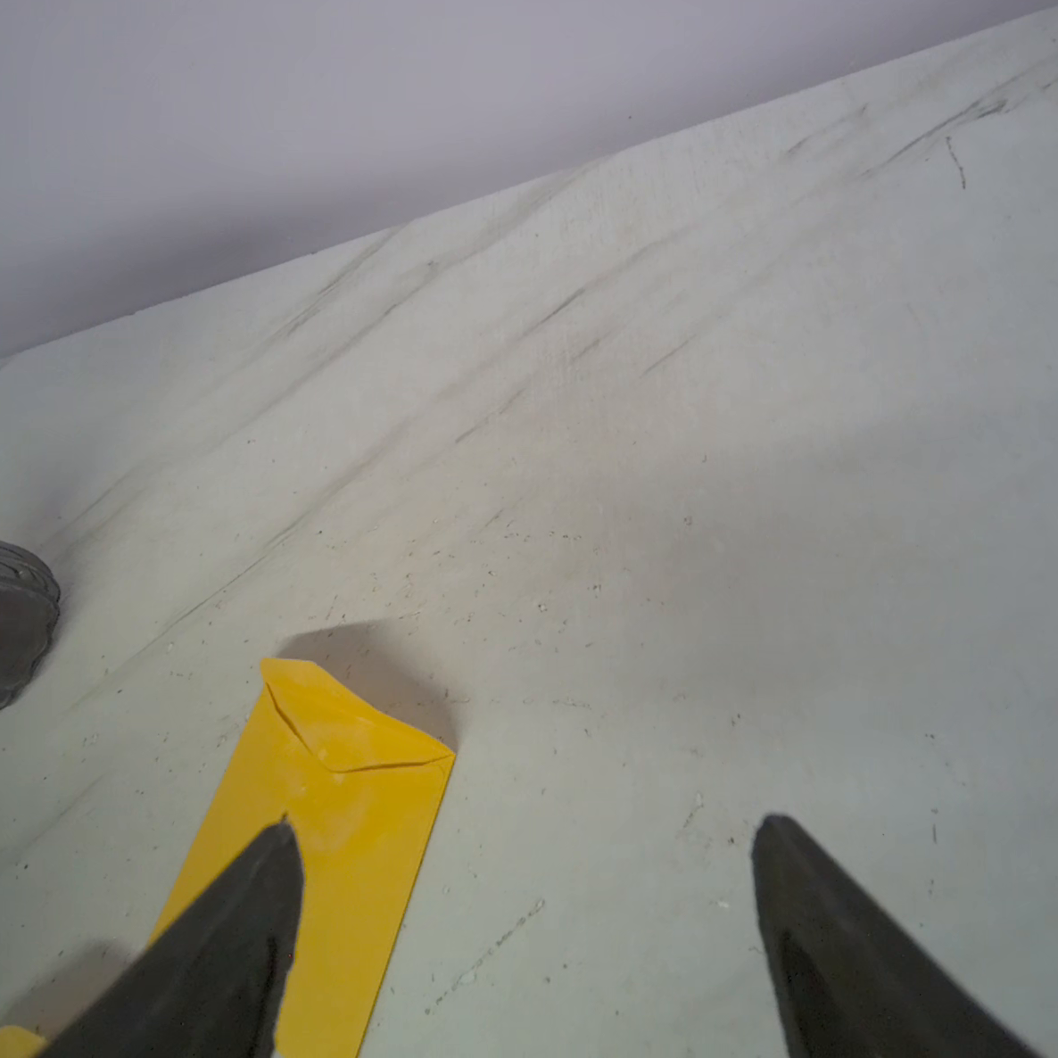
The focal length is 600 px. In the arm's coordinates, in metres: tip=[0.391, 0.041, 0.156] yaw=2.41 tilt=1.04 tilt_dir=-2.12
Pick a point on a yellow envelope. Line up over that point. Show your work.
Yellow envelope: at (331, 765)
Where the gripper would land: (645, 881)
Gap right in the image ~ -0.132 m
Gap up in the image ~ 0.040 m
Image right, in the arm's axes = (cos(yaw), sin(yaw)) = (cos(2.41), sin(2.41)) = (-0.744, 0.668)
Image up, in the arm's axes = (-sin(yaw), cos(yaw)) = (-0.668, -0.744)
Move = gap right * image right + gap up * image up = -0.132 * (-0.744, 0.668) + 0.040 * (-0.668, -0.744) = (0.071, -0.118) m
Goal = tip + move = (0.391, 0.041) + (0.071, -0.118) = (0.462, -0.077) m
Length of the move = sqrt(0.071**2 + (-0.118)**2) = 0.138 m
Lined up already (within 0.02 m)? 0.138 >= 0.02, so no
